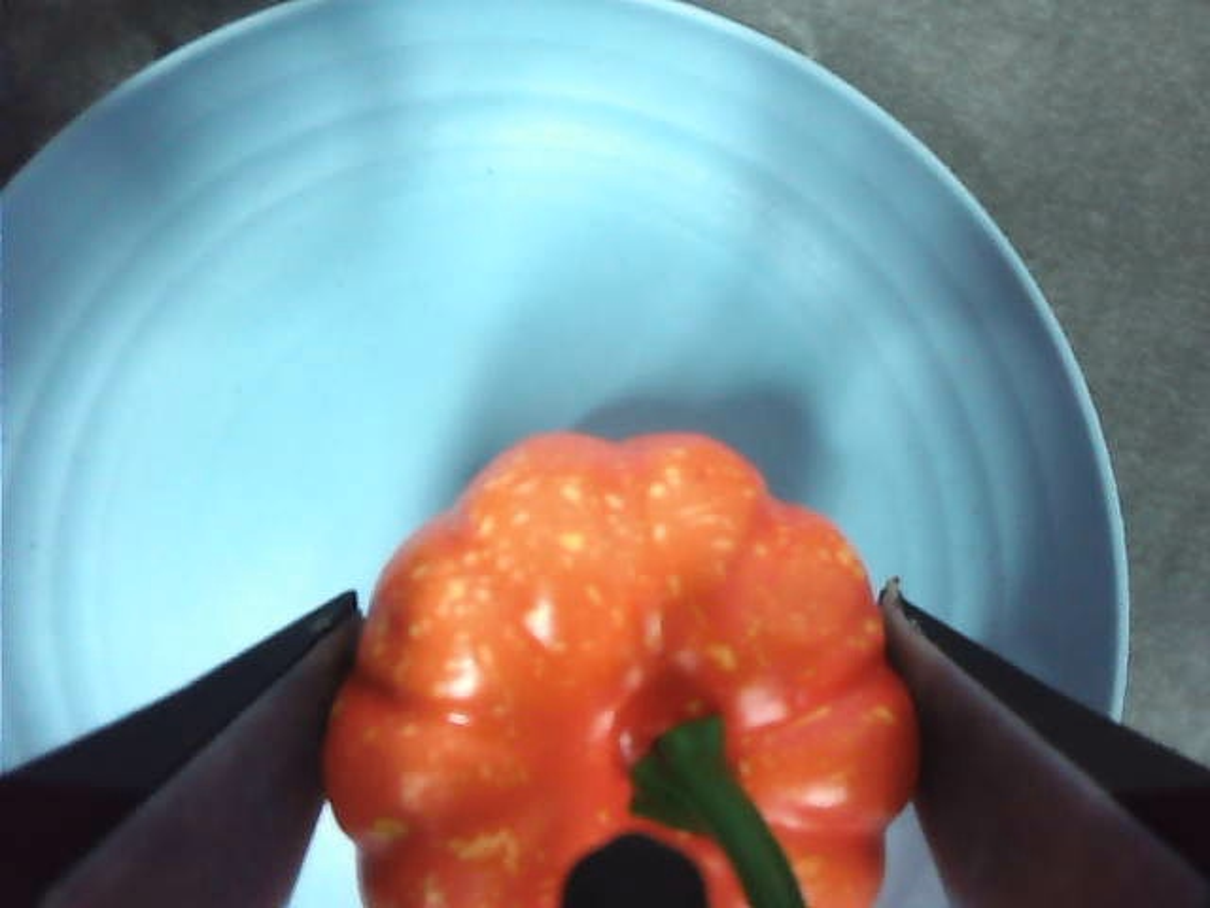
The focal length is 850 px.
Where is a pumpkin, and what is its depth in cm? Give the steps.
Location: (624, 702)
Edge pixels: (354, 670), (889, 670)
Size in pixels = 889 - 354 = 535 px
Actual size ≈ 6.8 cm
Depth = focal length * actual size / size in pixels = 850 * 6.8 / 535 = 10.8 cm
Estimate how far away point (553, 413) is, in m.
0.16
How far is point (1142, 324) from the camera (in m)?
0.16
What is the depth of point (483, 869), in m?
0.09
